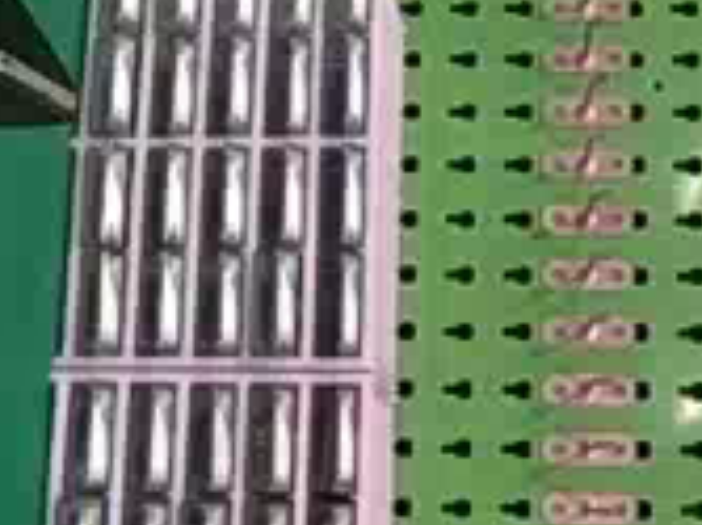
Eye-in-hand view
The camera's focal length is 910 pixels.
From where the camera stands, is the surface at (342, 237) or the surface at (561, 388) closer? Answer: The surface at (342, 237).
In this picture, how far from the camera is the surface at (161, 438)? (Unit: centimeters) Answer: 62.8 centimetres.
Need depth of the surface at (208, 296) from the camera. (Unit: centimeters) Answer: 65.5 centimetres.
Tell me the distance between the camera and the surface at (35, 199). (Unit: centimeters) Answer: 64.6 centimetres.
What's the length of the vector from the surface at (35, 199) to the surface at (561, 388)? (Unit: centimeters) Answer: 42.2 centimetres.
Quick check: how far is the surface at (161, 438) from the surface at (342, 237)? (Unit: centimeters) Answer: 18.5 centimetres.
